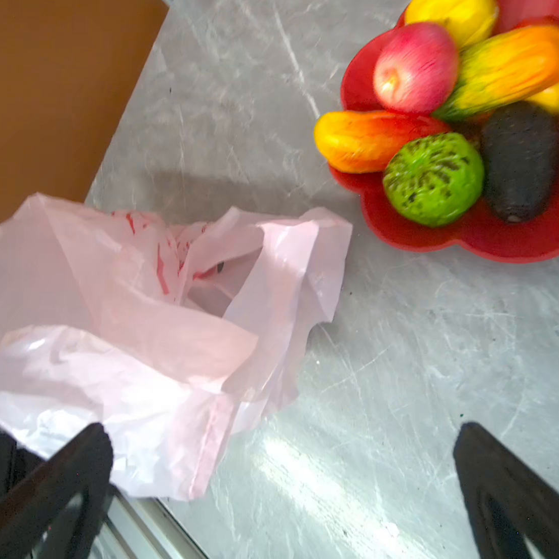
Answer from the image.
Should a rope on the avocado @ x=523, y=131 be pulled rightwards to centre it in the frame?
no
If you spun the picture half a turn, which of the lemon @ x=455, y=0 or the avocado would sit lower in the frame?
the lemon
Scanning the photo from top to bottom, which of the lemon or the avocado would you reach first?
the lemon
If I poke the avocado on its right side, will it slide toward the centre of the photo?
yes
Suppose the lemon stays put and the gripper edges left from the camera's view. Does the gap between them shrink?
no
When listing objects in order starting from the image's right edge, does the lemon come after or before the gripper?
before
